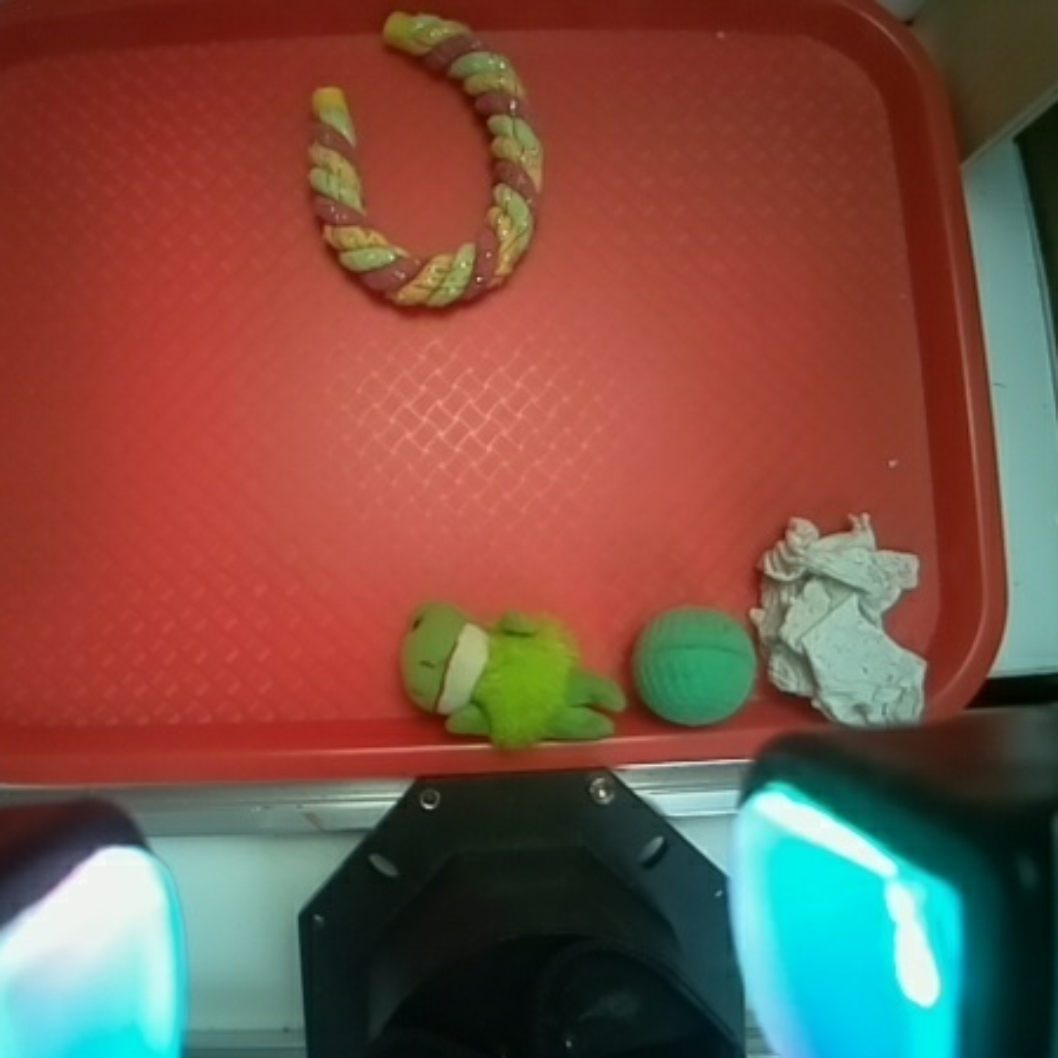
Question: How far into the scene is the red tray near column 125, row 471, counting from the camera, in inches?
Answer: 11.0

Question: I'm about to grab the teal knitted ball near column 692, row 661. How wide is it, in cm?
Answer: 4.1

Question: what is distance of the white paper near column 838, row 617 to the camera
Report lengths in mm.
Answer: 250

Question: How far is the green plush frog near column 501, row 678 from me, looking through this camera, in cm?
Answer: 25.1

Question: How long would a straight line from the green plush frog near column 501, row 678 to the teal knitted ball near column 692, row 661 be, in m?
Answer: 0.063

